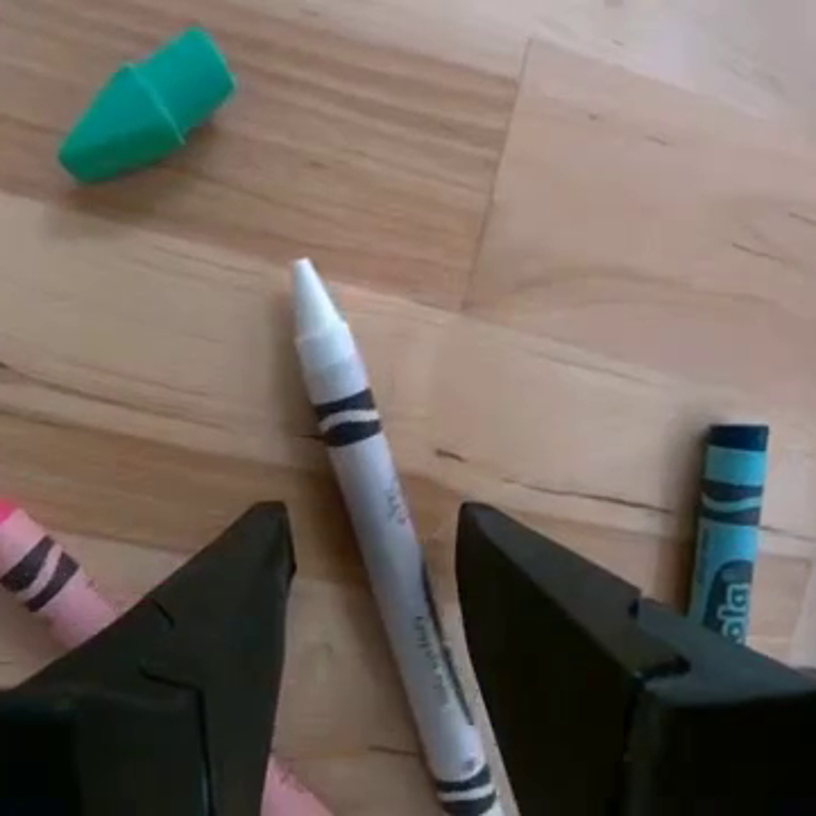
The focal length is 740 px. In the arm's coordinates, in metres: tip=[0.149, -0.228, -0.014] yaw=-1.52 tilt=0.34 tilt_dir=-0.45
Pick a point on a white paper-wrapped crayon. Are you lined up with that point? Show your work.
White paper-wrapped crayon: pixel (368, 527)
Where the gripper would land: (382, 531)
Offset right in the picture ≈ -0.004 m
Offset up in the picture ≈ 0.002 m
Picture right, in the arm's axes = (cos(yaw), sin(yaw)) = (cos(-1.52), sin(-1.52)) = (0.051, -0.999)
Picture up, in the arm's axes = (-sin(yaw), cos(yaw)) = (0.999, 0.051)
Move = offset right · picture right + offset up · picture up = -0.004 · (0.051, -0.999) + 0.002 · (0.999, 0.051) = (0.002, 0.004) m
Goal = tip + move = (0.149, -0.228) + (0.002, 0.004) = (0.151, -0.224) m
Distance to move = √(0.002² + 0.004²) = 0.004 m
Lined up (within 0.02 m)? 0.004 < 0.02, so yes
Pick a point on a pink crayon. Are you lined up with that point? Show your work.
Pink crayon: pixel (37, 574)
Where the gripper would land: (382, 531)
Offset right in the picture ≈ -0.048 m
Offset up in the picture ≈ -0.003 m
Picture right, in the arm's axes = (cos(yaw), sin(yaw)) = (cos(-1.52), sin(-1.52)) = (0.051, -0.999)
Picture up, in the arm's axes = (-sin(yaw), cos(yaw)) = (0.999, 0.051)
Move = offset right · picture right + offset up · picture up = -0.048 · (0.051, -0.999) + (-0.003) · (0.999, 0.051) = (-0.005, 0.048) m
Goal = tip + move = (0.149, -0.228) + (-0.005, 0.048) = (0.144, -0.180) m
Distance to move = √((-0.005)² + 0.048²) = 0.048 m
Lined up (within 0.02 m)? 0.048 ≥ 0.02, so no
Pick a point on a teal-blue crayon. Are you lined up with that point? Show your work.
Teal-blue crayon: pixel (728, 533)
Where the gripper would land: (382, 531)
Offset right in the picture ≈ 0.055 m
Offset up in the picture ≈ -0.002 m
Picture right, in the arm's axes = (cos(yaw), sin(yaw)) = (cos(-1.52), sin(-1.52)) = (0.051, -0.999)
Picture up, in the arm's axes = (-sin(yaw), cos(yaw)) = (0.999, 0.051)
Move = offset right · picture right + offset up · picture up = 0.055 · (0.051, -0.999) + (-0.002) · (0.999, 0.051) = (0.001, -0.055) m
Goal = tip + move = (0.149, -0.228) + (0.001, -0.055) = (0.150, -0.283) m
Distance to move = √(0.001² + (-0.055)²) = 0.055 m
Lined up (within 0.02 m)? 0.055 ≥ 0.02, so no
